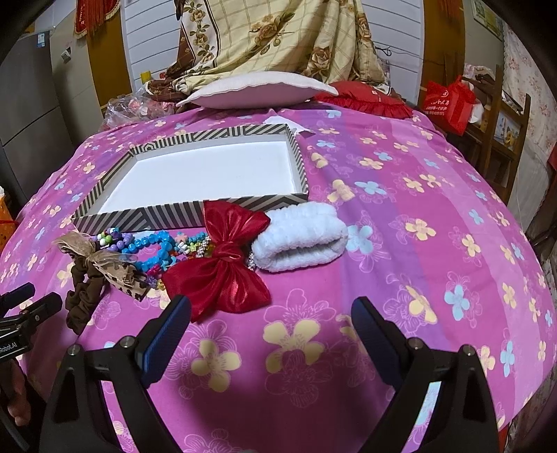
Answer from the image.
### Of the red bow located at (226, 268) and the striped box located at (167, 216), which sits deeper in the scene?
striped box

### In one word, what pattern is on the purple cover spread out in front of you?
Floral

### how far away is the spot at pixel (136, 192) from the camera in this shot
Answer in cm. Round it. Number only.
29

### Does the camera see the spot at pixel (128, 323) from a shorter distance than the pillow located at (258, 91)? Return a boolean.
True

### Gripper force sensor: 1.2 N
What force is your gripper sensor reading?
1.2 N

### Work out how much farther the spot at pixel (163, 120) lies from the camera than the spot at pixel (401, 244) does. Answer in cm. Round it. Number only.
43

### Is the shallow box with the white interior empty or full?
Empty

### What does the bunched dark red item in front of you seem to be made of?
Fabric

